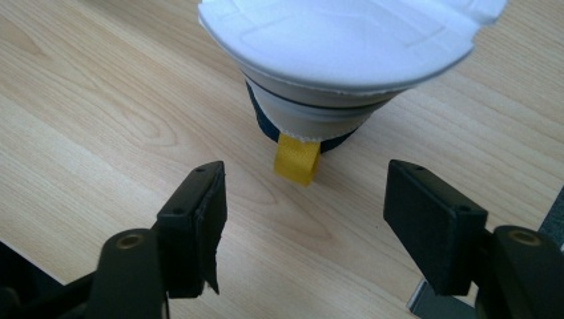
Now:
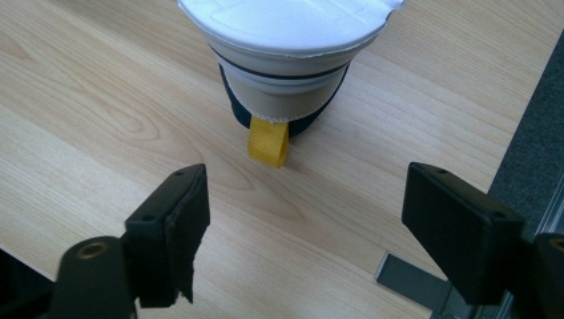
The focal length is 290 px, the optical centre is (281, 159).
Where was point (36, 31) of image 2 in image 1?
[48, 24]
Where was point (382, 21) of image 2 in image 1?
[468, 46]
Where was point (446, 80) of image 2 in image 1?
[503, 85]
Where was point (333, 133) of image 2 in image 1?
[367, 144]
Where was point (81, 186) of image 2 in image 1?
[97, 193]
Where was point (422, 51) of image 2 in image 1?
[476, 50]
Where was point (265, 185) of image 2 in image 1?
[290, 200]
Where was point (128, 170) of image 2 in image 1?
[144, 178]
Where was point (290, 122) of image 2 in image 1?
[323, 142]
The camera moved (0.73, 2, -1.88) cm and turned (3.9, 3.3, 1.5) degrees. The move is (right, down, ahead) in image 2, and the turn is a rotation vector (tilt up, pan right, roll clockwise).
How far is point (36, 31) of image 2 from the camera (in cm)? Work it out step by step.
Same point in image 1: (48, 24)
Lens distortion: small
With the camera's turn undone = (48, 24) rotated by (-3.9, -3.3, -1.5) degrees = (23, 48)
Disparity in y = 48 - 31 = 17 px
Pixels from centre = 48 - 159 = -111 px
Depth = (focal length × move down - pixels from centre × move ahead) / disparity = (290 × 2 - (-111) × (-1.88)) / 17 = (580 - 208.68) / 17 = 371.32 / 17 = 21.8 cm
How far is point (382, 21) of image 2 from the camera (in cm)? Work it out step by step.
Same point in image 1: (468, 46)
Lens distortion: small
With the camera's turn undone = (468, 46) rotated by (-3.9, -3.3, -1.5) degrees = (439, 67)
Disparity in x = 439 - 382 = 57 px
Pixels from centre = 439 - 281 = 158 px
Depth = (focal length × move right - pixels from centre × move ahead) / disparity = (290 × 0.73 - 158 × (-1.88)) / 57 = (211.7 - (-297.04)) / 57 = 508.74 / 57 = 8.9 cm
